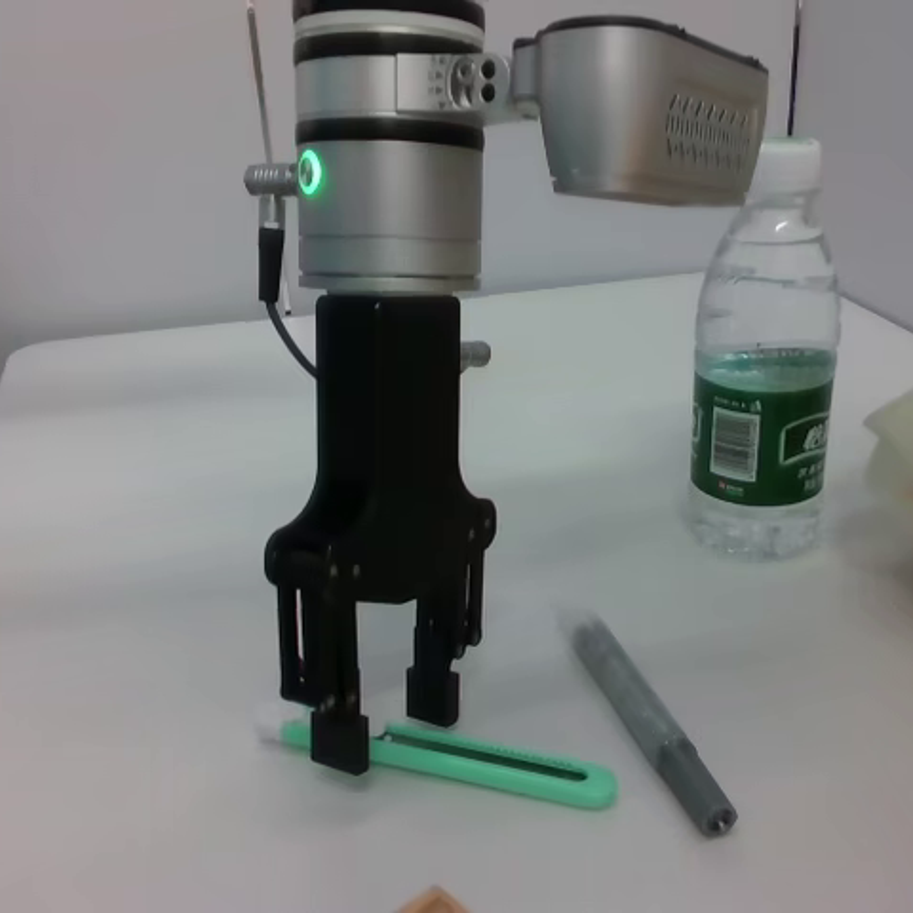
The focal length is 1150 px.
3D dist the knife near (453, 771) to the bottle near (759, 381):
8.2 in
the knife near (453, 771) depth:
15.2 in
the bottle near (759, 381) measured width:
2.3 in
physical length of the bottle near (759, 381):
7.1 in
